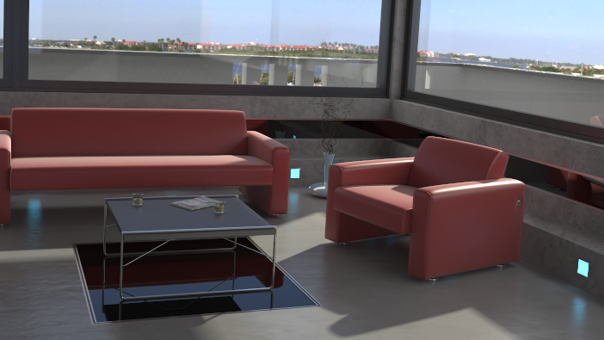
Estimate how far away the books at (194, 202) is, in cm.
560.9
